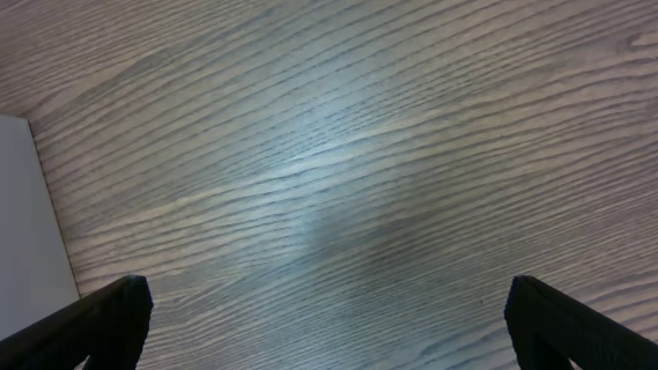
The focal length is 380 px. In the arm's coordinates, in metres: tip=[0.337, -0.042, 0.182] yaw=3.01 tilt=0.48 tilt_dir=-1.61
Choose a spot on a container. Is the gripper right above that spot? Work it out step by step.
Container: pixel (2, 220)
Where the gripper would land: (336, 218)
Error right in the picture ≈ -0.228 m
Error up in the picture ≈ 0.000 m
Picture right, in the arm's axes = (cos(yaw), sin(yaw)) = (cos(3.01), sin(3.01)) = (-0.991, 0.131)
Picture up, in the arm's axes = (-sin(yaw), cos(yaw)) = (-0.131, -0.991)
Move = error right × picture right + error up × picture up = -0.228 × (-0.991, 0.131) + 0.000 × (-0.131, -0.991) = (0.226, -0.030) m
New position = tip + move = (0.337, -0.042) + (0.226, -0.030) = (0.563, -0.072) m
Distance to move = √(0.226² + (-0.030)²) = 0.228 m
Lined up (within 0.02 m)? 0.228 ≥ 0.02, so no
